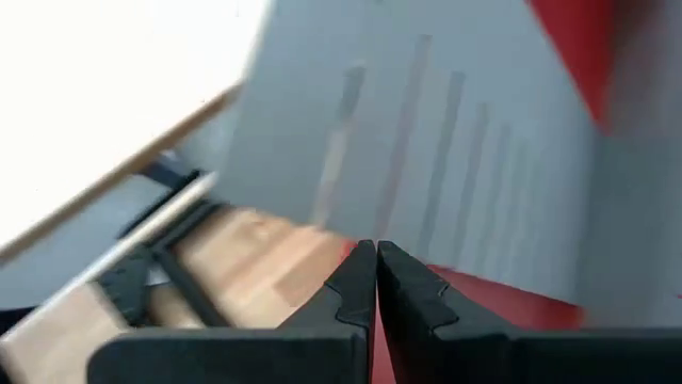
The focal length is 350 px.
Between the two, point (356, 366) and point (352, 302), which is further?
point (352, 302)

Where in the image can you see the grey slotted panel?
(426, 140)

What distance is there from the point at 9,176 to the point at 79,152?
0.07m

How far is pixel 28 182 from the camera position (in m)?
0.34

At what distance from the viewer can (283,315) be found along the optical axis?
0.36 meters

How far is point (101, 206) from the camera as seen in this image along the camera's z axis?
0.36m

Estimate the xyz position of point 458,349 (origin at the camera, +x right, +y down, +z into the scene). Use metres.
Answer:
(0.016, 0.021, 0.047)

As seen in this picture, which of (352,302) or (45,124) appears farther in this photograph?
(45,124)

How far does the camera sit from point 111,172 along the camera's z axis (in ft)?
1.11

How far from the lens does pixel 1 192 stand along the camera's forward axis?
0.33 meters

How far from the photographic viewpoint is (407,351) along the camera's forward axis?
7.1 cm

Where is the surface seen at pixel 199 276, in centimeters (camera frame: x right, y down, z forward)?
(-15.3, 8.6, 36.5)

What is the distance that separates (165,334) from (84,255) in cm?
41.9

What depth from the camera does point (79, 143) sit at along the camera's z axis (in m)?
0.34

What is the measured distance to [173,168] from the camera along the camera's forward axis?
0.39m

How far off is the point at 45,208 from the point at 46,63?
155 mm

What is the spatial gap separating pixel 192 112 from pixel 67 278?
0.22 metres

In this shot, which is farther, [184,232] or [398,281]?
[184,232]
